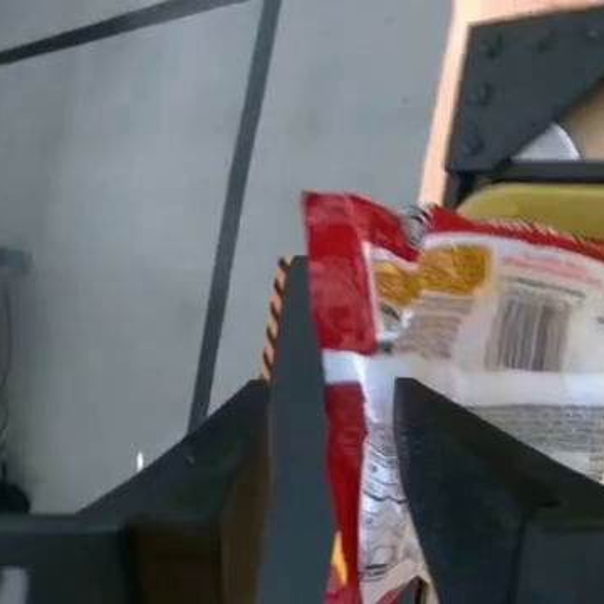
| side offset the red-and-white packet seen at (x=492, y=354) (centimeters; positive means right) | 4 |
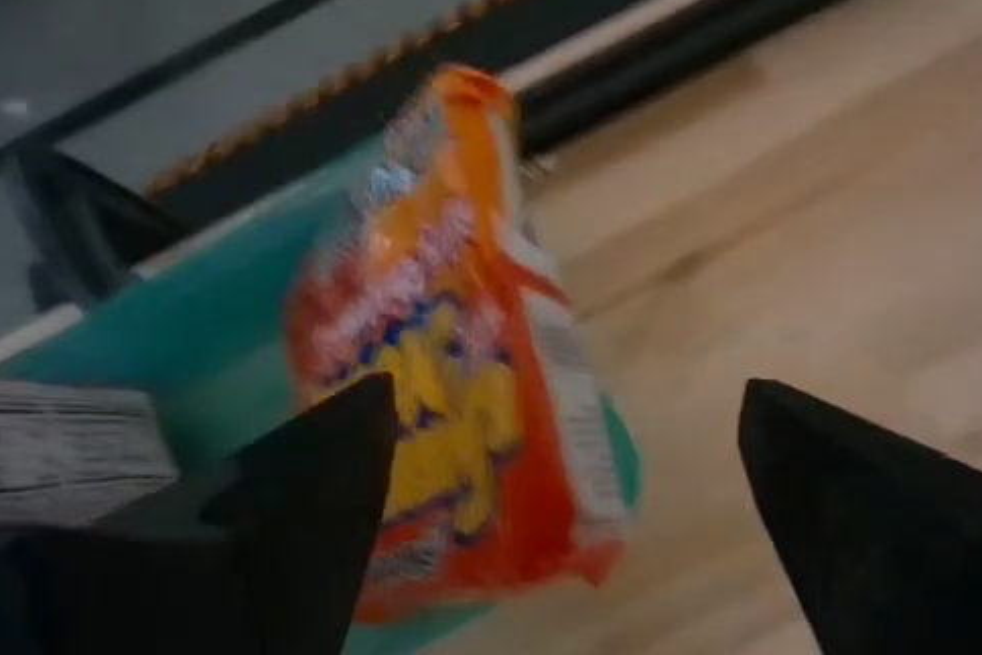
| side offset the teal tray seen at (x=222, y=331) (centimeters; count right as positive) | -10 |
